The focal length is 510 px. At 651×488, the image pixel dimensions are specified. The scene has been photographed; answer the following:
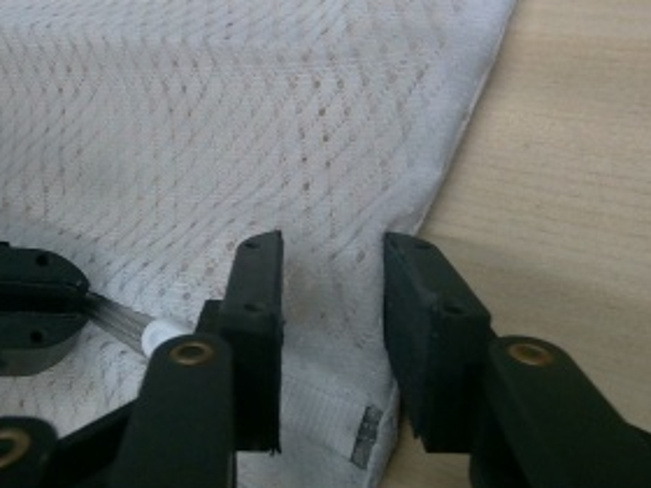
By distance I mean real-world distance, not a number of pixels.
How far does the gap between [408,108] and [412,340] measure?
0.064m

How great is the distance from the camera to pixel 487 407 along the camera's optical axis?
0.072 metres

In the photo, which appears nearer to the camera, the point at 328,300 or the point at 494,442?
the point at 494,442

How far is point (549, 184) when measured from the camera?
111mm

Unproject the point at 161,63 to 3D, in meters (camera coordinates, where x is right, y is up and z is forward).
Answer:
(-0.048, 0.053, 0.144)

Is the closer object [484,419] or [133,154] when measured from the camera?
[484,419]

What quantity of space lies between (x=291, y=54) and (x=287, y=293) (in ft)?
0.216

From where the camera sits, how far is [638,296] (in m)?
0.103

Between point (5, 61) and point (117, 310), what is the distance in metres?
0.100

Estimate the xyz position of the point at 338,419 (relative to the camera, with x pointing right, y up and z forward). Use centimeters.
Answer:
(0.3, -3.7, 10.8)

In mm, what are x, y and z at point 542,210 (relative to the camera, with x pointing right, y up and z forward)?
(46, 7, 110)

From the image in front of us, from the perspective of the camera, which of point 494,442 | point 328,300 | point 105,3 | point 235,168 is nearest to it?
point 494,442

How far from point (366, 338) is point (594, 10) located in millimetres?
90

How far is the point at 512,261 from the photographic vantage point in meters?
0.110

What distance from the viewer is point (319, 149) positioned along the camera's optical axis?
125 mm

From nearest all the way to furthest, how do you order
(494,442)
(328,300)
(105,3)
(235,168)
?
(494,442) → (328,300) → (235,168) → (105,3)

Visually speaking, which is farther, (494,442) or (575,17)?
(575,17)

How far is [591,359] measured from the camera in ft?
0.336

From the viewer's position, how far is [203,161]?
0.134m

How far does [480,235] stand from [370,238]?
2.4 cm

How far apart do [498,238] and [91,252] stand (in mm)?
105

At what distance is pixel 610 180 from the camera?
0.355ft

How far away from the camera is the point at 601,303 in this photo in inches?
4.09
